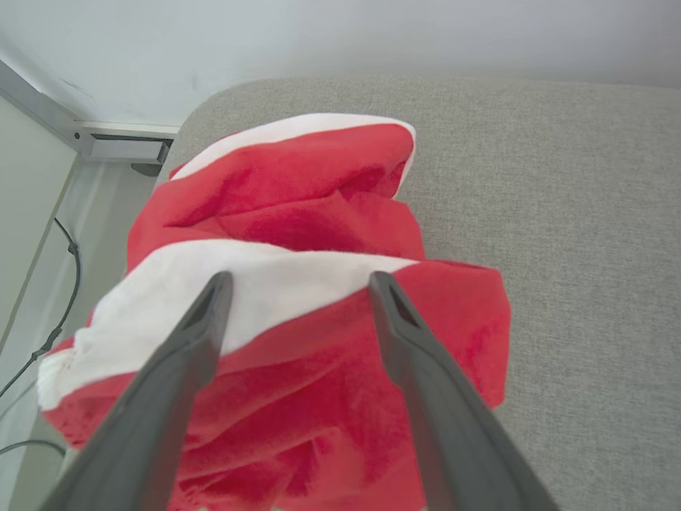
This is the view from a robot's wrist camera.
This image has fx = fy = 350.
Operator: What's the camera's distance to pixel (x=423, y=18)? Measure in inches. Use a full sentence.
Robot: Relative to the camera, pixel (x=423, y=18) sits at a depth of 13.5 in.
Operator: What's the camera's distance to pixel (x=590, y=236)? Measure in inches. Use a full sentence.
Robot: Relative to the camera, pixel (x=590, y=236) sits at a depth of 7.4 in.
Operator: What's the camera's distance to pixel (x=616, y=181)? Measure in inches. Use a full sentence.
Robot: Relative to the camera, pixel (x=616, y=181) sits at a depth of 7.8 in.
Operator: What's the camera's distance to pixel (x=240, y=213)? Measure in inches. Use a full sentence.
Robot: Relative to the camera, pixel (x=240, y=213) sits at a depth of 5.3 in.
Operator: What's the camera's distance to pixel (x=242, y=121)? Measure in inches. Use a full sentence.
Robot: Relative to the camera, pixel (x=242, y=121) sits at a depth of 10.0 in.
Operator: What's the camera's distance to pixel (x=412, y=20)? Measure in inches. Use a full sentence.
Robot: Relative to the camera, pixel (x=412, y=20) sits at a depth of 13.6 in.
